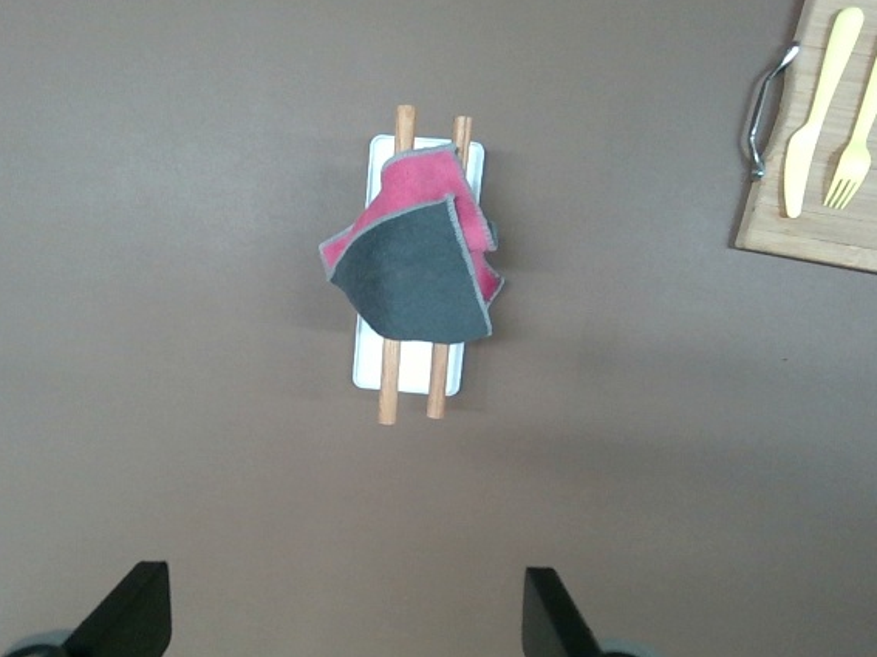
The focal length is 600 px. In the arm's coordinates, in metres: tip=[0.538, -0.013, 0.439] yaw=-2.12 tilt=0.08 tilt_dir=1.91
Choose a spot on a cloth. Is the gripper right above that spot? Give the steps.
Cloth: at (421, 266)
Spot straight below the gripper: (394, 390)
Offset right in the picture ≈ 0.022 m
Offset up in the picture ≈ 0.097 m
Picture right, in the arm's axes = (cos(yaw), sin(yaw)) = (cos(-2.12), sin(-2.12)) = (-0.522, -0.853)
Picture up, in the arm's axes = (-sin(yaw), cos(yaw)) = (0.853, -0.522)
Move = offset right × picture right + offset up × picture up = 0.022 × (-0.522, -0.853) + 0.097 × (0.853, -0.522) = (0.071, -0.069) m
Target = tip + move = (0.538, -0.013) + (0.071, -0.069) = (0.609, -0.082) m
Distance to move = √(0.071² + (-0.069)²) = 0.099 m
Lined up (within 0.02 m)? 0.099 ≥ 0.02, so no
